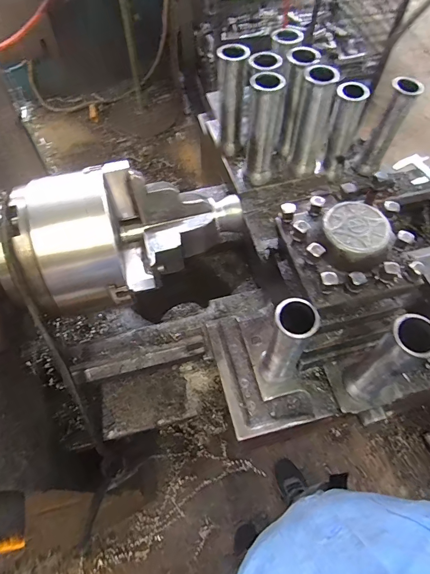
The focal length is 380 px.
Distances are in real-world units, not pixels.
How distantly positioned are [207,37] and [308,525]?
2.305 meters

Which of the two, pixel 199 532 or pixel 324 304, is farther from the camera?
pixel 199 532

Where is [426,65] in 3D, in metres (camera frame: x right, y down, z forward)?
(1.277, -1.332, 2.292)

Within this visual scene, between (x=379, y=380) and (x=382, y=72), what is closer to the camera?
(x=379, y=380)

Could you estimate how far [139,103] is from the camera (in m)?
2.124

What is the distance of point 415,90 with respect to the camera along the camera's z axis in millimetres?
663

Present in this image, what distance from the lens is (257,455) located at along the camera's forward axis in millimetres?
1320

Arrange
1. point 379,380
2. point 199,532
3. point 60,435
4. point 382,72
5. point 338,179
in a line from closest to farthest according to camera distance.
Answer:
1. point 379,380
2. point 60,435
3. point 338,179
4. point 199,532
5. point 382,72

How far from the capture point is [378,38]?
212.7 centimetres

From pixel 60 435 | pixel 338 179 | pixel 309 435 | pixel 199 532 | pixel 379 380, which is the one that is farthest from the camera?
pixel 309 435

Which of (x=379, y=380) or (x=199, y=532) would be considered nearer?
(x=379, y=380)

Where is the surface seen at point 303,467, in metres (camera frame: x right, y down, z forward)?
(0.306, 0.620, 1.307)

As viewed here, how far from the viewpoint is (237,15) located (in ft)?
6.670

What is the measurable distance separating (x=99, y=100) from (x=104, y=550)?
2.147 meters

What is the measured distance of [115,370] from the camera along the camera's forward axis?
636mm

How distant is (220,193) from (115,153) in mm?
1471

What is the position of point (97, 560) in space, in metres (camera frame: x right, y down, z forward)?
(-0.367, 0.851, 1.185)

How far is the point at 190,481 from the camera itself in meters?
1.304

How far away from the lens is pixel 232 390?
593 millimetres

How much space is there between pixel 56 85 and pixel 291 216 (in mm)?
2247

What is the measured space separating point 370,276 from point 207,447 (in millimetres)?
1072

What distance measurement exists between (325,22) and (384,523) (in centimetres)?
256.6

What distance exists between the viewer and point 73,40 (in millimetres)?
2055
